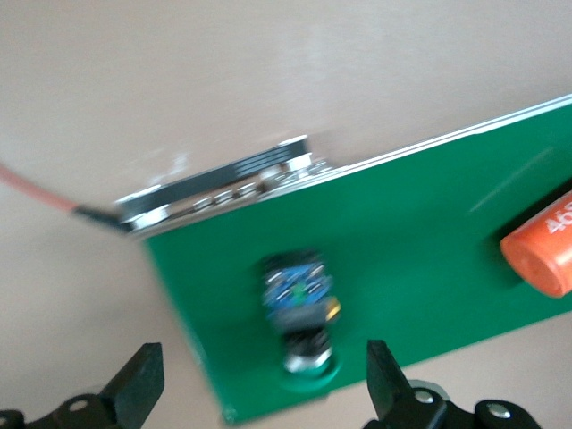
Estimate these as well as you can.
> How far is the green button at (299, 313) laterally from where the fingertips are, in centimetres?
From here, 1.7 cm to the right.
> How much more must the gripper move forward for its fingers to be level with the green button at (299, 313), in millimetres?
It's 53 mm.
